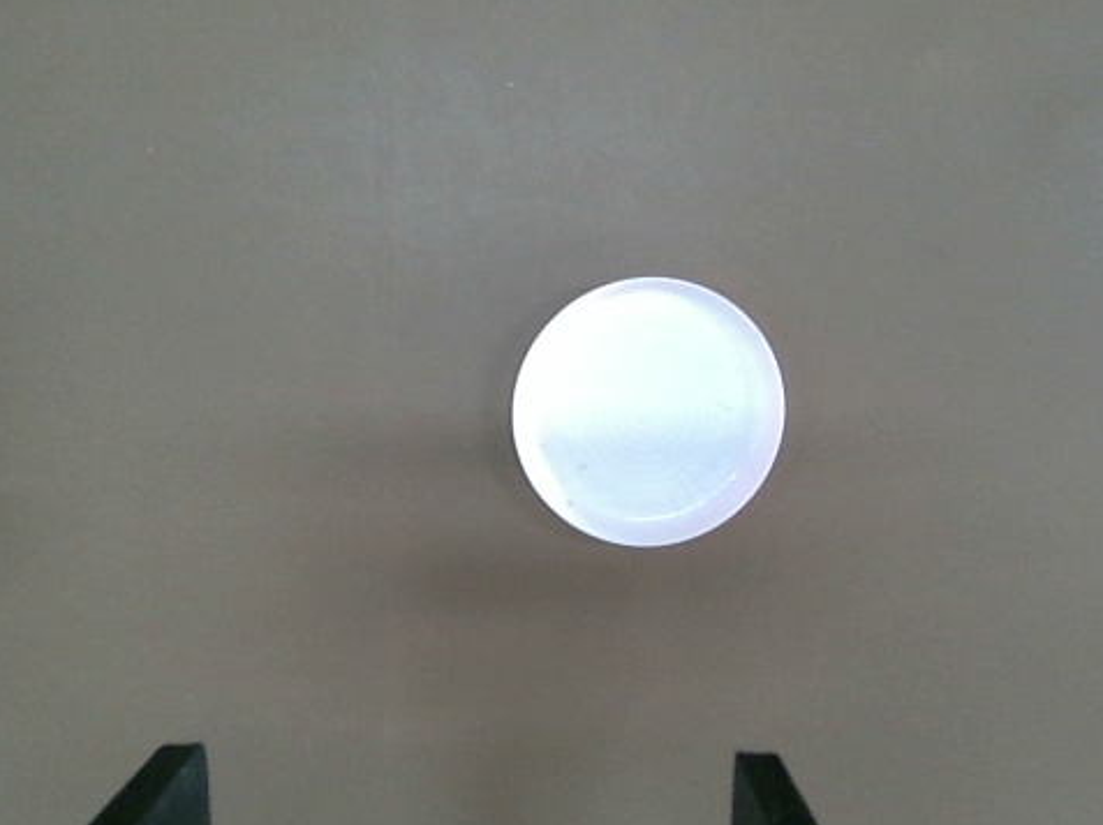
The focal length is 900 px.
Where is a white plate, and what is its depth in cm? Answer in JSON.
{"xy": [648, 403], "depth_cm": 61.9}
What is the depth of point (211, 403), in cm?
61.9
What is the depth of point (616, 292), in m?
0.597
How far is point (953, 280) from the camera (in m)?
0.611
